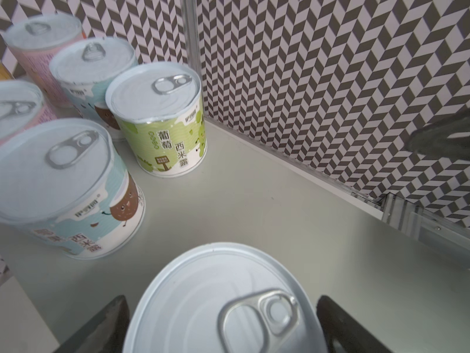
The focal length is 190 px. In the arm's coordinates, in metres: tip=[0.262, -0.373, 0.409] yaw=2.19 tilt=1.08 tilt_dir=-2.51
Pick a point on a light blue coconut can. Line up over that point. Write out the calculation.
Light blue coconut can: pixel (55, 185)
Where the gripper would land: (217, 306)
Offset right in the image ≈ -0.092 m
Offset up in the image ≈ 0.055 m
Image right, in the arm's axes = (cos(yaw), sin(yaw)) = (cos(2.19), sin(2.19)) = (-0.580, 0.814)
Image up, in the arm's axes = (-sin(yaw), cos(yaw)) = (-0.814, -0.580)
Move = offset right × image right + offset up × image up = -0.092 × (-0.580, 0.814) + 0.055 × (-0.814, -0.580) = (0.009, -0.107) m
Target = tip + move = (0.262, -0.373) + (0.009, -0.107) = (0.271, -0.480) m
Length of the move = √(0.009² + (-0.107)²) = 0.107 m
Lined up to begin with (within 0.02 m)? 0.107 ≥ 0.02, so no
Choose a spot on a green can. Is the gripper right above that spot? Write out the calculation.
Green can: pixel (153, 97)
Where the gripper would land: (217, 306)
Offset right in the image ≈ -0.050 m
Offset up in the image ≈ 0.133 m
Image right, in the arm's axes = (cos(yaw), sin(yaw)) = (cos(2.19), sin(2.19)) = (-0.580, 0.814)
Image up, in the arm's axes = (-sin(yaw), cos(yaw)) = (-0.814, -0.580)
Move = offset right × image right + offset up × image up = -0.050 × (-0.580, 0.814) + 0.133 × (-0.814, -0.580) = (-0.079, -0.118) m
Target = tip + move = (0.262, -0.373) + (-0.079, -0.118) = (0.183, -0.491) m
Length of the move = √((-0.079)² + (-0.118)²) = 0.142 m
Lined up (within 0.02 m)? 0.142 ≥ 0.02, so no
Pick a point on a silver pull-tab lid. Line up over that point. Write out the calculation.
Silver pull-tab lid: pixel (82, 141)
Where the gripper would land: (217, 306)
Offset right in the image ≈ -0.089 m
Offset up in the image ≈ 0.088 m
Image right, in the arm's axes = (cos(yaw), sin(yaw)) = (cos(2.19), sin(2.19)) = (-0.580, 0.814)
Image up, in the arm's axes = (-sin(yaw), cos(yaw)) = (-0.814, -0.580)
Move = offset right × image right + offset up × image up = -0.089 × (-0.580, 0.814) + 0.088 × (-0.814, -0.580) = (-0.020, -0.123) m
Target = tip + move = (0.262, -0.373) + (-0.020, -0.123) = (0.242, -0.496) m
Length of the move = √((-0.020)² + (-0.123)²) = 0.125 m
Lined up to begin with (within 0.02 m)? 0.125 ≥ 0.02, so no
